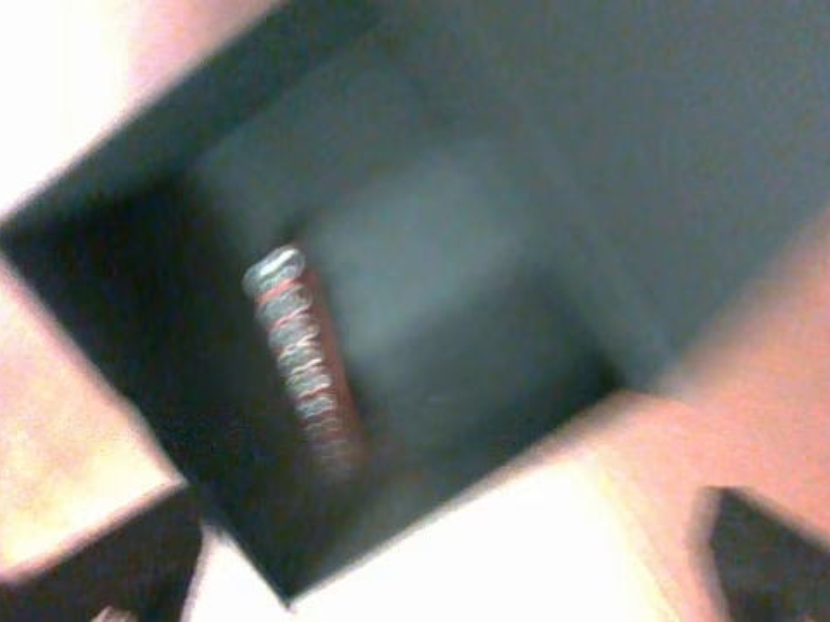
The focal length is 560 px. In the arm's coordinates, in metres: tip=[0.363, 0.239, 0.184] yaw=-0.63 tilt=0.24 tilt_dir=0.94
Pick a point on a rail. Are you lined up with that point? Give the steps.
Rail: at (308, 370)
Going straight down, the gripper lands at: (456, 305)
Gap right in the image ≈ -0.071 m
Gap up in the image ≈ -0.030 m
Image right, in the arm's axes = (cos(yaw), sin(yaw)) = (cos(-0.63), sin(-0.63)) = (0.808, -0.589)
Image up, in the arm's axes = (-sin(yaw), cos(yaw)) = (0.589, 0.808)
Move = gap right × image right + gap up × image up = -0.071 × (0.808, -0.589) + (-0.030) × (0.589, 0.808) = (-0.075, 0.018) m
New position = tip + move = (0.363, 0.239) + (-0.075, 0.018) = (0.288, 0.257) m
Distance to move = √((-0.075)² + 0.018²) = 0.077 m
Lined up (within 0.02 m)? 0.077 ≥ 0.02, so no
